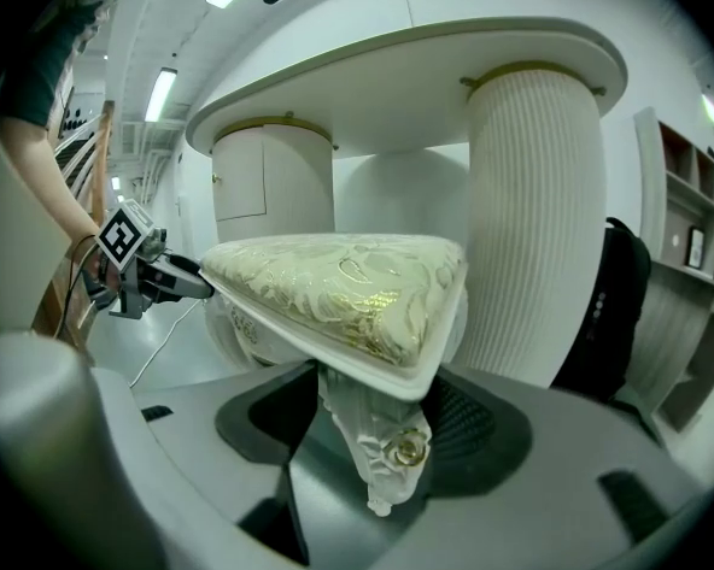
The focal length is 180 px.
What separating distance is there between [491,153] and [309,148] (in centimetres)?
42.9

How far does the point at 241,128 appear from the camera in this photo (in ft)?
1.054

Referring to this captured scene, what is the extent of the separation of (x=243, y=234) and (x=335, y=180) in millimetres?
566

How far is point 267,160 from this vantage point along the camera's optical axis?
1.198 ft

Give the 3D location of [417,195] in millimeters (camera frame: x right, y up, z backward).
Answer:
(240, 355, -652)

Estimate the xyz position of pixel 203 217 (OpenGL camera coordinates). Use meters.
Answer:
(-1.334, 0.561, -1.264)

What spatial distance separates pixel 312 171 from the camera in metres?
0.439

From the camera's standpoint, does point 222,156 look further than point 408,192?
No

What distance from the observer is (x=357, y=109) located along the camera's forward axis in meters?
0.326

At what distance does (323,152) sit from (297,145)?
95 mm

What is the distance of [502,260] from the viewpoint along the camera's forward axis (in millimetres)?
245

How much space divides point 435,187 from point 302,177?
0.494 meters

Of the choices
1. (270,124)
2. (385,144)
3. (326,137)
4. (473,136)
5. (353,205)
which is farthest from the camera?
(353,205)

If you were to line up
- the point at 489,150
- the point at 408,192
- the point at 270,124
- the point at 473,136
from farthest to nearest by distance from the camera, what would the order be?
the point at 408,192 > the point at 270,124 > the point at 473,136 > the point at 489,150

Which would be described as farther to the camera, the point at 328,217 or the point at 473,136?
the point at 328,217

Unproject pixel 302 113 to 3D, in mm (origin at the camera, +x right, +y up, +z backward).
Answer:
(-141, 414, -333)

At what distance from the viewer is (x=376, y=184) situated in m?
0.716

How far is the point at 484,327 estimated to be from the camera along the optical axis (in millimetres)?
289

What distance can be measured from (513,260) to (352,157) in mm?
784

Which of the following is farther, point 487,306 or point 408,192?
point 408,192

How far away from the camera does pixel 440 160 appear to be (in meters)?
0.565

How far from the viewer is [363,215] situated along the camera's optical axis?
2.590 feet

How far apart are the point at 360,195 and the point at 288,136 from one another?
1.463ft
